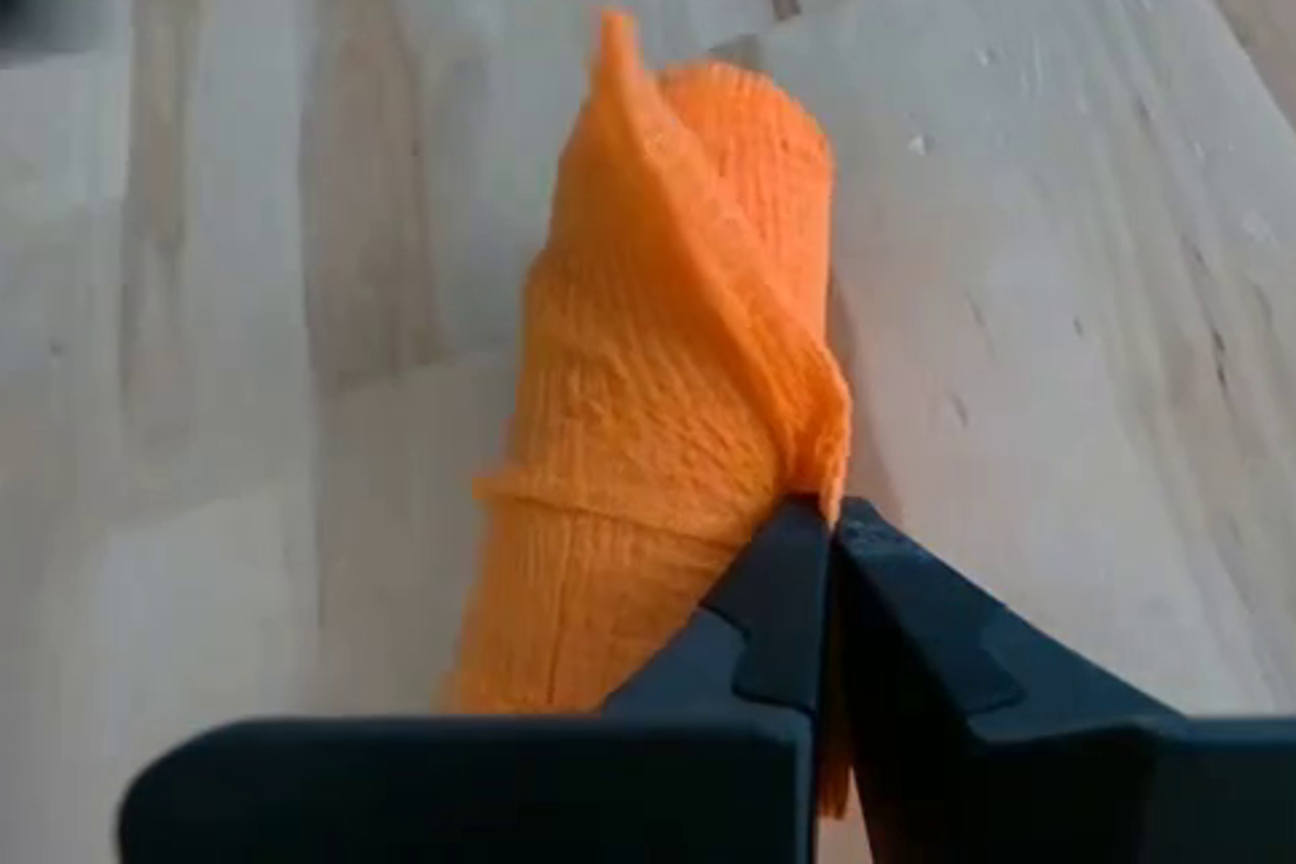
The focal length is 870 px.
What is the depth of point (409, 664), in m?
0.139
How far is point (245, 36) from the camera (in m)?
0.200
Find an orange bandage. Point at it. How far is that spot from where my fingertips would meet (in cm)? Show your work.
Where the fingertips would meet: at (831, 533), depth ≈ 10.9 cm
Orange bandage: at (674, 409), depth ≈ 11.0 cm
Ahead = object depth − fingertip depth = 11.0 − 10.9 = 0.1 cm
Right of the fingertips ≈ -2.0 cm
Down from the fingertips ≈ -1.6 cm
Straight-line distance = √(ahead² + right² + down²) = √(0.1² + (-2.0)² + (-1.6)²) = 2.6 cm
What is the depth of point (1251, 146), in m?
0.137
